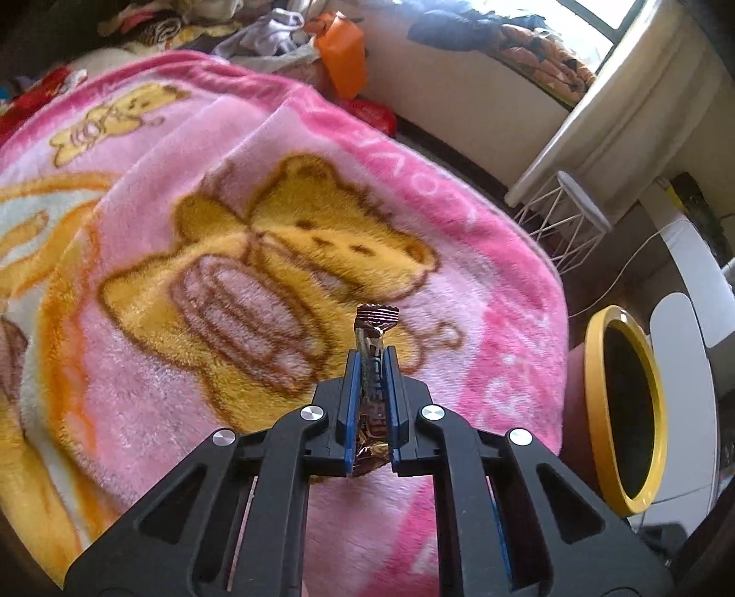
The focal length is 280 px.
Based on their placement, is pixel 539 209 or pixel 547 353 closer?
pixel 547 353

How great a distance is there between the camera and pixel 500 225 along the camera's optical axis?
27.3 centimetres

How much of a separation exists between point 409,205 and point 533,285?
0.14 meters

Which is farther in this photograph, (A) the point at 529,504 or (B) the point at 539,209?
(B) the point at 539,209

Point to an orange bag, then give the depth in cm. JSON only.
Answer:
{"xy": [342, 55], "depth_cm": 92.1}

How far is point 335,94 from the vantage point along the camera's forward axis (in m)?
1.15

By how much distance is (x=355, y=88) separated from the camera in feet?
3.72

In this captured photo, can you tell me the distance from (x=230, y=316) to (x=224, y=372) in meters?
0.03

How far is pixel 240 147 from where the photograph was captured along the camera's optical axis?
18.9 centimetres

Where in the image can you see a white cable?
[632, 256]

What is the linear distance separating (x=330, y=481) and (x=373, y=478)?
0.02 metres

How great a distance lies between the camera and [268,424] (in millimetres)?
117

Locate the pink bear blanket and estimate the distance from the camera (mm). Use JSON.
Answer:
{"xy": [184, 230], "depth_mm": 154}

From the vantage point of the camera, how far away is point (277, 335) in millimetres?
142

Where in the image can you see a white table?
(686, 406)

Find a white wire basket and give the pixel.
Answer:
(565, 221)

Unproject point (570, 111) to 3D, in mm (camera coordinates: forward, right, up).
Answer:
(814, 902, 805)

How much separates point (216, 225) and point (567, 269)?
1339 millimetres

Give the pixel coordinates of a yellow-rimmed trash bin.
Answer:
[624, 413]

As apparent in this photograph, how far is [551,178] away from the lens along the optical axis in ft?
2.98

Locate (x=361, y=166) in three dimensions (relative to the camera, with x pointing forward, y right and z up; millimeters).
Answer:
(231, -5, 110)

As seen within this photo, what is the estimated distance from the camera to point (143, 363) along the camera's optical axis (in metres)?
0.10

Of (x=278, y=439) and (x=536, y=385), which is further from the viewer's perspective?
(x=536, y=385)
